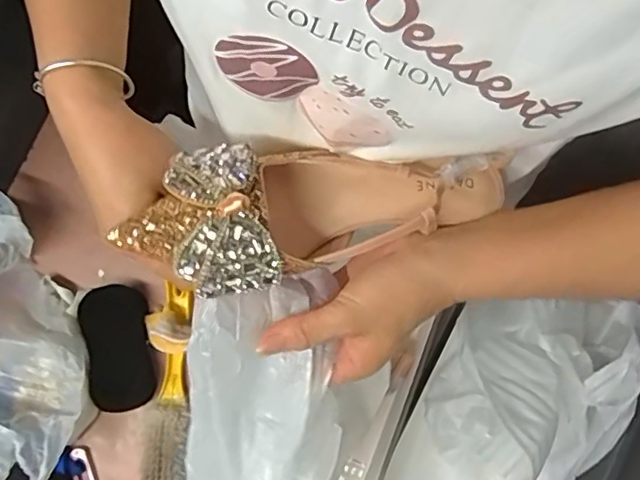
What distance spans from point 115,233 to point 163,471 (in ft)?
1.16

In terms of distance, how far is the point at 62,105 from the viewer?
1.053ft

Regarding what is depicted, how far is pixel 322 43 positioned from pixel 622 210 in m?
0.21

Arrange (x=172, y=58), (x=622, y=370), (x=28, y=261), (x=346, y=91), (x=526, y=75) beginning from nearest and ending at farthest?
(x=526, y=75)
(x=346, y=91)
(x=622, y=370)
(x=172, y=58)
(x=28, y=261)

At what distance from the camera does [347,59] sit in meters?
0.27

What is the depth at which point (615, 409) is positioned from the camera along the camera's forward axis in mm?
499

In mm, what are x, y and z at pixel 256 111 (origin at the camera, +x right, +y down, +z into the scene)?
(-38, -77, 344)

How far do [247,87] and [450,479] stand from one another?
1.490 feet

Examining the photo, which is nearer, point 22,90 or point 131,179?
point 131,179

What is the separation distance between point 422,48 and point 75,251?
0.51 meters

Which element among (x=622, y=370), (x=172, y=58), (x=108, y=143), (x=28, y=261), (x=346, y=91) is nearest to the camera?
(x=346, y=91)

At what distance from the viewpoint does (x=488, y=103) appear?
26.0 cm

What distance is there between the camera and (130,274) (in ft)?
2.07

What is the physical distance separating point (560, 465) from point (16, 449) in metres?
0.48

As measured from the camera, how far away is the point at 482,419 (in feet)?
1.77

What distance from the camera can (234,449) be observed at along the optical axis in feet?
1.27

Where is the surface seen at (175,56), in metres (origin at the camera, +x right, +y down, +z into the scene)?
(-0.143, -0.181, 0.563)

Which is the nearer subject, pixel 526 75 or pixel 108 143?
pixel 526 75

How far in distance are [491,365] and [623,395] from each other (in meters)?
0.11

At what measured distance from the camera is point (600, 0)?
0.692ft

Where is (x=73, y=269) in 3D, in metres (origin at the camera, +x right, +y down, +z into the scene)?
(-0.271, 0.032, 0.635)

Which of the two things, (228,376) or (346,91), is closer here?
(346,91)

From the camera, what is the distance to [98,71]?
0.34 meters
